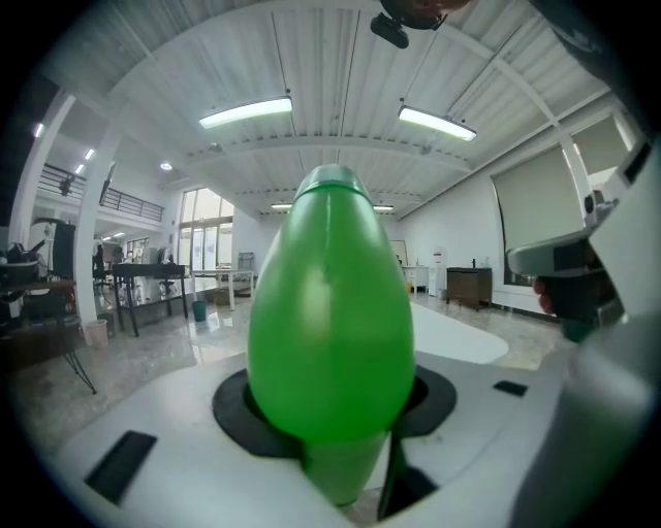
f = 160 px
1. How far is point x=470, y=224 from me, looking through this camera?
Approximately 290.4cm.
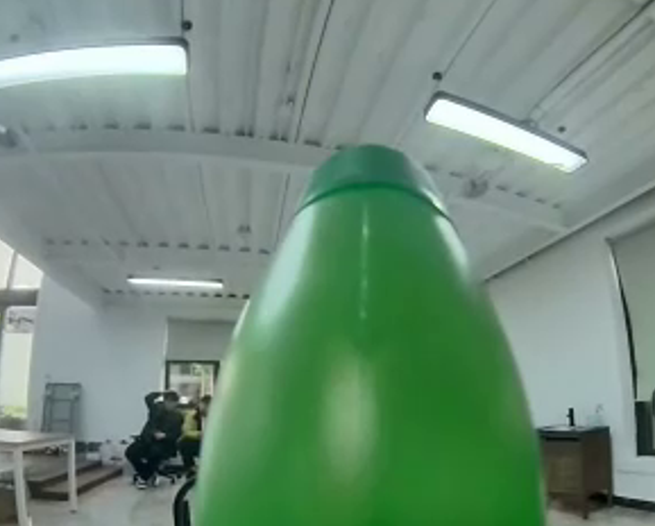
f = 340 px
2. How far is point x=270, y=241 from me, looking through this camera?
Approximately 418.1cm.
